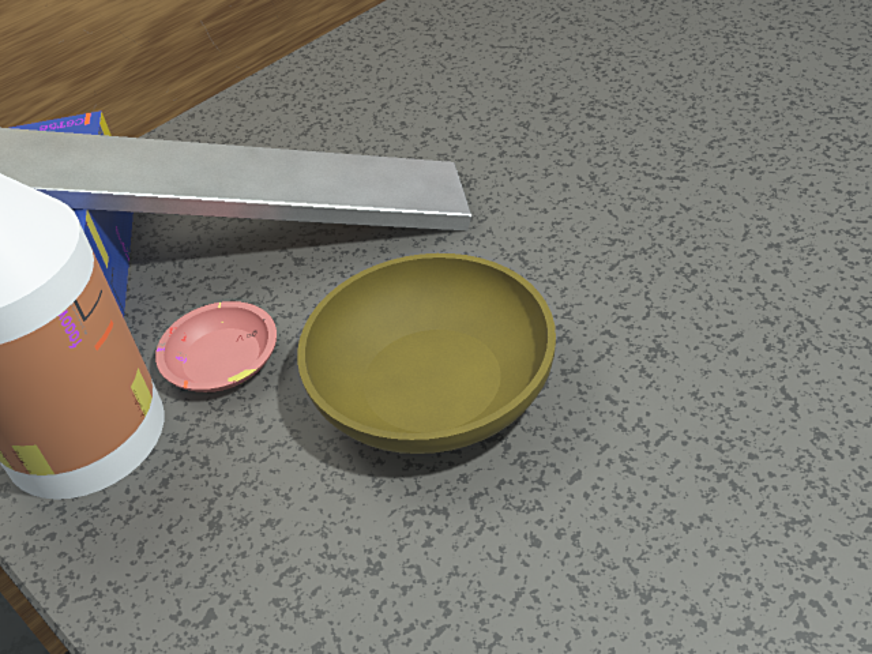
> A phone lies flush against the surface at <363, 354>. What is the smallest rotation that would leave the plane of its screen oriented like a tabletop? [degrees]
27 degrees.
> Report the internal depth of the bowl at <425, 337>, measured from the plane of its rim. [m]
0.023 m.
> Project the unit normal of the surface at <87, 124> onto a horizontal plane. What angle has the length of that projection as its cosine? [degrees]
90 degrees.
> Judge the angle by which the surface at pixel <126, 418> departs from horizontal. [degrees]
90 degrees.
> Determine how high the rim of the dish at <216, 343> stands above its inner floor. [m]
0.008 m.
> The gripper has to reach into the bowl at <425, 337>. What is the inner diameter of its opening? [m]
0.092 m.
